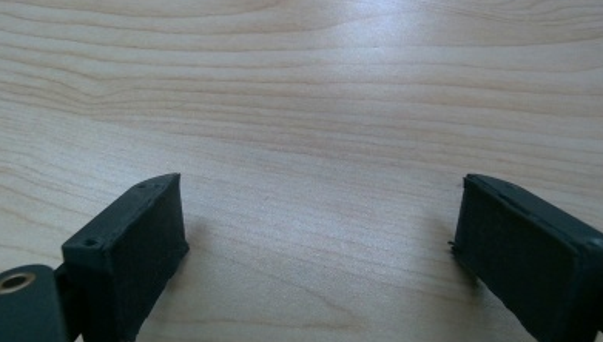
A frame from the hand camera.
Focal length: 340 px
**Question:** Looking at this photo, what's the depth of the point at 84,191?
**Answer:** 0.110 m.

**Question:** How far apart are the point at 233,336 and the point at 397,274 in real space, point to point?
**Answer:** 0.049 m.

**Question:** What's the depth to the point at 287,90?
**Answer:** 0.131 m.

**Question:** how far the point at 387,193 from the point at 108,333
**Answer:** 0.085 m.

**Question:** How far away does the point at 387,193 sit from the point where this was shot?
**Answer:** 0.111 m.

**Question:** Using depth, how far is the point at 287,90 from the point at 102,136?
**Answer:** 0.071 m.

